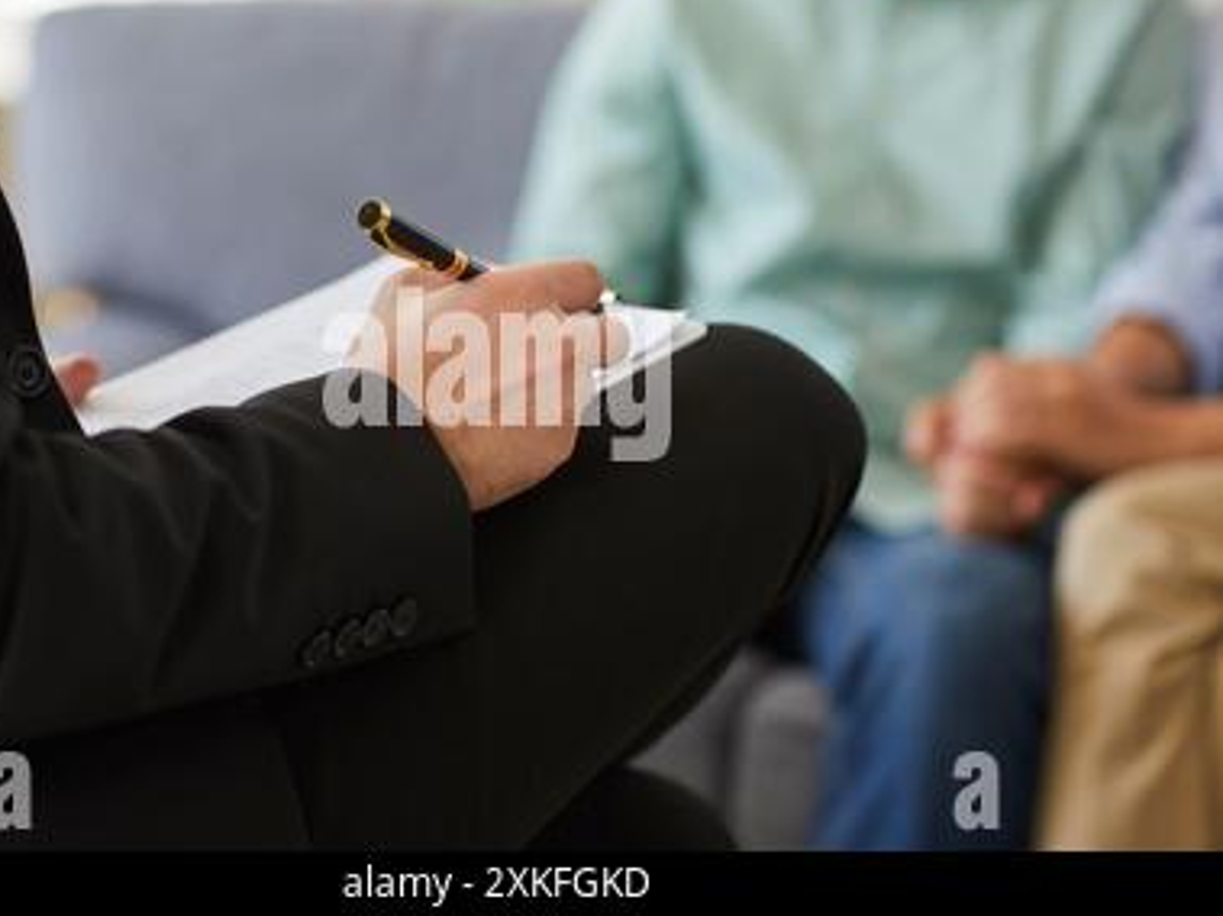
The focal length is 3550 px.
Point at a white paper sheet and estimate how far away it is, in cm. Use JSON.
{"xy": [311, 356], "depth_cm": 166.2}
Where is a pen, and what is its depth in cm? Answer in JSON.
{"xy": [427, 246], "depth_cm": 158.8}
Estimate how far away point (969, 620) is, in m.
2.404
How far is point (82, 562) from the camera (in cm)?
136.6
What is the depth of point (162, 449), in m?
1.436
